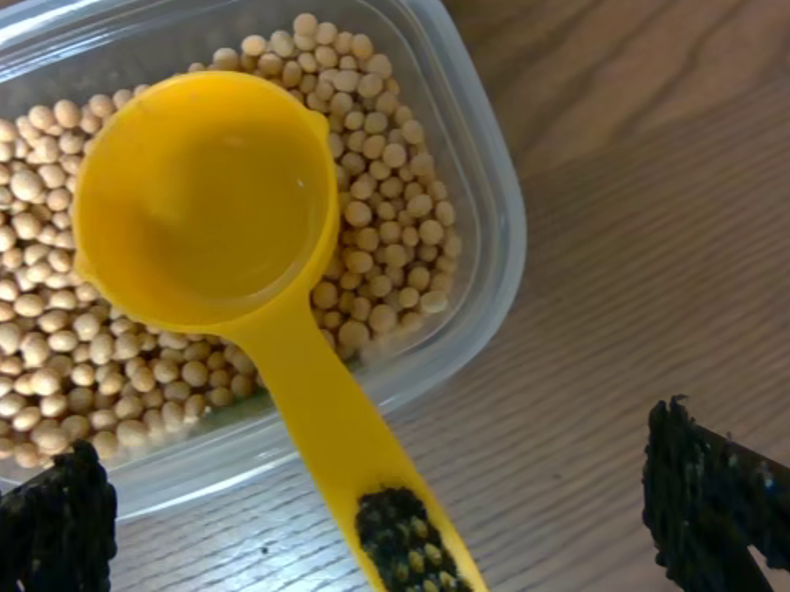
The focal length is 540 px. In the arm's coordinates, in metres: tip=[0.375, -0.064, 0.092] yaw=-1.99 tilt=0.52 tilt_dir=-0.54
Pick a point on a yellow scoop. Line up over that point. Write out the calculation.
Yellow scoop: at (207, 202)
Spot straight below the gripper: (351, 462)
Gap right in the picture ≈ -0.038 m
Gap up in the picture ≈ 0.064 m
Picture right, in the arm's axes = (cos(yaw), sin(yaw)) = (cos(-1.99), sin(-1.99)) = (-0.407, -0.913)
Picture up, in the arm's axes = (-sin(yaw), cos(yaw)) = (0.913, -0.407)
Move = gap right × picture right + gap up × picture up = -0.038 × (-0.407, -0.913) + 0.064 × (0.913, -0.407) = (0.074, 0.009) m
New position = tip + move = (0.375, -0.064) + (0.074, 0.009) = (0.449, -0.055) m
Length of the move = √(0.074² + 0.009²) = 0.075 m
Lined up already (within 0.02 m)? 0.075 ≥ 0.02, so no
